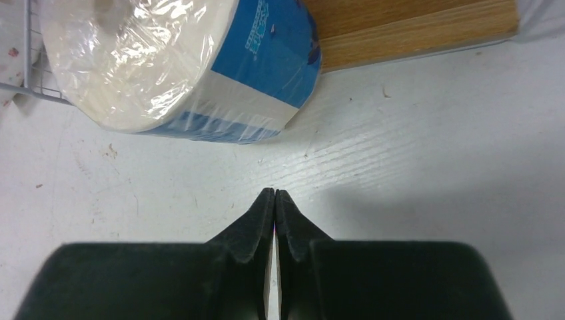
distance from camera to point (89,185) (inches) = 11.5
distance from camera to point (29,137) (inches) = 13.3
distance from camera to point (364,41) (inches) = 7.0
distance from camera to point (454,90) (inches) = 6.6
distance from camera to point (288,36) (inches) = 5.3
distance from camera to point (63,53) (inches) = 4.9
